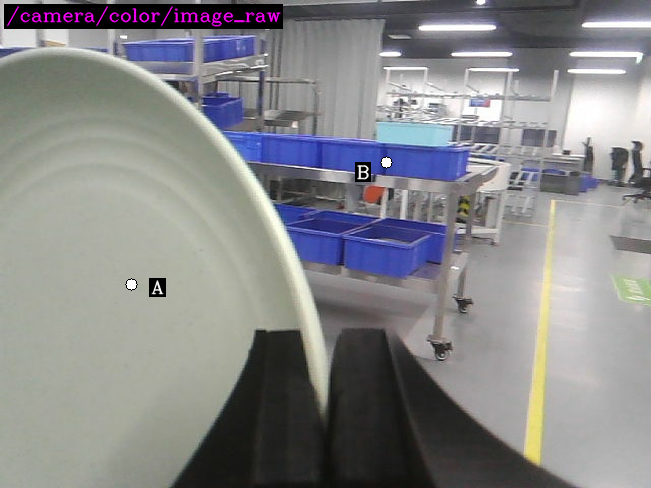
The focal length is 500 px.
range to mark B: 2180mm
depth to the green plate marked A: 164mm
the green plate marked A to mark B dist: 2064mm
